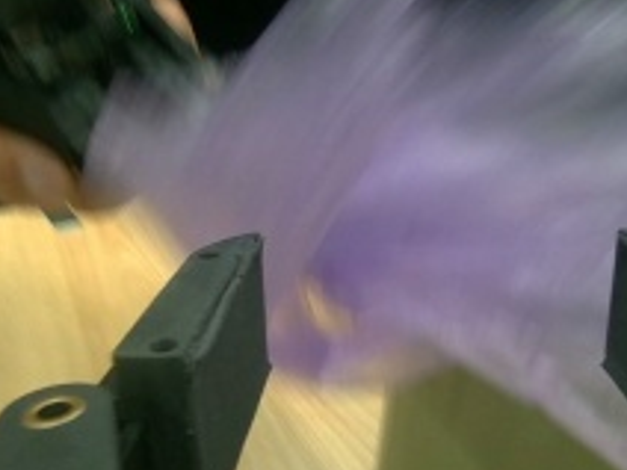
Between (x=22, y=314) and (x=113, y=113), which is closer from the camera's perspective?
(x=113, y=113)

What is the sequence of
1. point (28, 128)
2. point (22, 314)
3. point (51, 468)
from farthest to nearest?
1. point (22, 314)
2. point (28, 128)
3. point (51, 468)

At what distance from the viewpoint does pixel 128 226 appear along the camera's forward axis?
1.878 feet

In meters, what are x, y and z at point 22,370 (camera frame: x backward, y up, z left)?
(-0.411, -0.082, 0.175)

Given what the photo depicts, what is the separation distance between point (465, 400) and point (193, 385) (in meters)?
0.162

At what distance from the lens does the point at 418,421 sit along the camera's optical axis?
245 millimetres

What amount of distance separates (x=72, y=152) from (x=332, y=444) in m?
0.242

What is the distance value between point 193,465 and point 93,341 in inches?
15.44

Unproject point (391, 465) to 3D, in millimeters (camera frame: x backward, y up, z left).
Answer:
(-278, -100, -35)

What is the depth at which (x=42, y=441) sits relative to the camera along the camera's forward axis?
6.5 cm

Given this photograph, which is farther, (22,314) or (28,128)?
(22,314)

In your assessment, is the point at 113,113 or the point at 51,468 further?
the point at 113,113

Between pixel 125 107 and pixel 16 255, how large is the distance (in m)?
0.334

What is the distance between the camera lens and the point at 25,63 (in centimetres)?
21.8

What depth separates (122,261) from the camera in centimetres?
52.4

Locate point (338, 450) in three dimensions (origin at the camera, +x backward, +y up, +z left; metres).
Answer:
(-0.379, -0.126, -0.016)

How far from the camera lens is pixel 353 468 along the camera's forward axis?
0.368 m

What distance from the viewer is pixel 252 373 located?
0.099 m

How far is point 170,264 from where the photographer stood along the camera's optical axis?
0.528m

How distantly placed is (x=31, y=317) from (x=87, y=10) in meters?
0.283

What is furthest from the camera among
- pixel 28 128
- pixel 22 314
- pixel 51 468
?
pixel 22 314

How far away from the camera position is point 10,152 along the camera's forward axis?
0.230m
